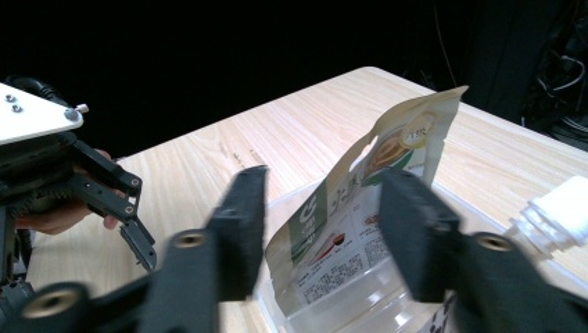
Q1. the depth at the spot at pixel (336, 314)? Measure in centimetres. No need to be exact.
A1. 24 centimetres, roughly.

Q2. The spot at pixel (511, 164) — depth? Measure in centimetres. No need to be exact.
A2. That's 34 centimetres.

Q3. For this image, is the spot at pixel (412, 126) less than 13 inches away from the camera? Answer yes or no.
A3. yes

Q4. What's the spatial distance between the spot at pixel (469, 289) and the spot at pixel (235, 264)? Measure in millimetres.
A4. Straight line: 51 millimetres.

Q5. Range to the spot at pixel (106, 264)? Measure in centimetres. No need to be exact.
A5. That's 32 centimetres.

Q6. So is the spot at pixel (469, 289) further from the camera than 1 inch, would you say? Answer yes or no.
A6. yes

